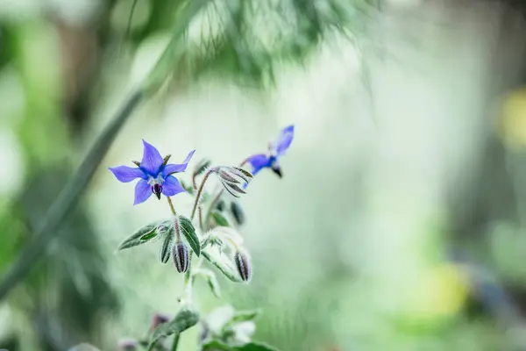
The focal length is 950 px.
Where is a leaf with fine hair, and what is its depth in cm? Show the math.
Location: (143, 234)
Opposite edges: (117, 249), (168, 220)
Apparent span = √((168 - 117)² + (249 - 220)²) = 59 px
Real span ≈ 1.8 cm
Distance from the camera = focal length · real span / apparent span = 950 · 1.8 / 59 = 29.0 cm
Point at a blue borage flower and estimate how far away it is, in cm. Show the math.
Location: (152, 175)
Opposite edges: (115, 176), (185, 169)
Apparent span = √((185 - 115)² + (176 - 169)²) = 70 px
Real span ≈ 2.1 cm
Distance from the camera = focal length · real span / apparent span = 950 · 2.1 / 70 = 28.5 cm
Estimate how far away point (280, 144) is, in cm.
31.9
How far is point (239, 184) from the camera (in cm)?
29.7
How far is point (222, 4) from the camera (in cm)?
38.8
